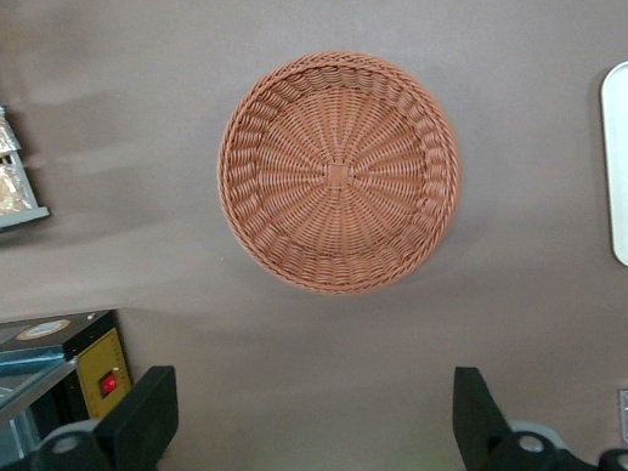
Input: what depth is the reddish-brown wicker basket seen at [339, 157] at
Output: 606mm
Input: Please work out how wide the reddish-brown wicker basket seen at [339, 157] is.
Output: 289mm
